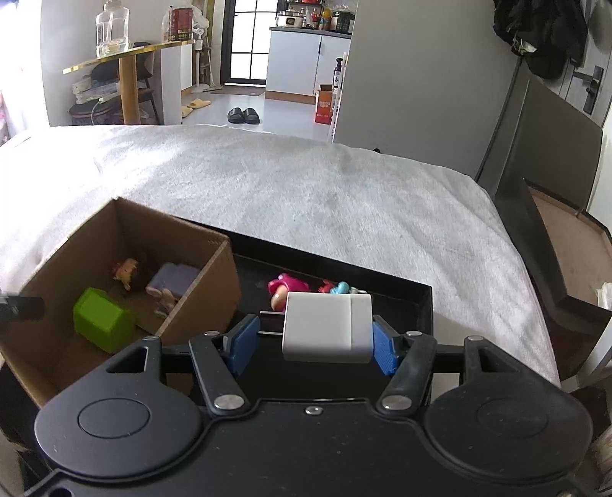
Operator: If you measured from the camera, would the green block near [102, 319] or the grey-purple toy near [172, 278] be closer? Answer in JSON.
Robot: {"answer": "green block"}
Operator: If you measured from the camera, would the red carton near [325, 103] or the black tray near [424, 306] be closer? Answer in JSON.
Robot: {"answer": "black tray"}
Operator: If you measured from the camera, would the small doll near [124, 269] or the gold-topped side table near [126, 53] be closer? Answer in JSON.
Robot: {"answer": "small doll"}
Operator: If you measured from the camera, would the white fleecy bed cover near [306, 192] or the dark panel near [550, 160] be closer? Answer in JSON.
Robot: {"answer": "white fleecy bed cover"}
